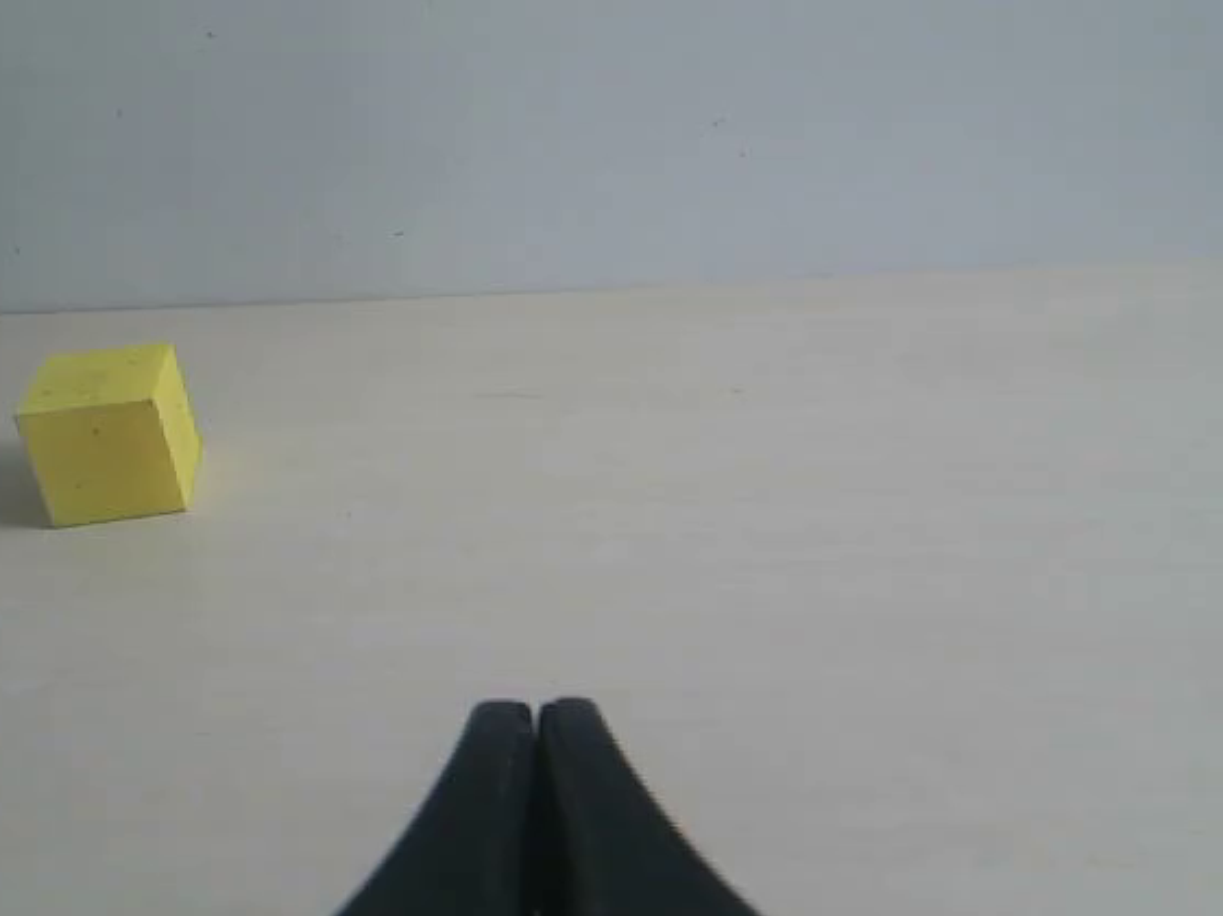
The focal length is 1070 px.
(1) Tell me how wide the yellow cube is. (Unit: centimeters)
Solution: 7.7 centimeters
(2) Can you tell how far the yellow cube is from the camera in centimeters?
Solution: 47.4 centimeters
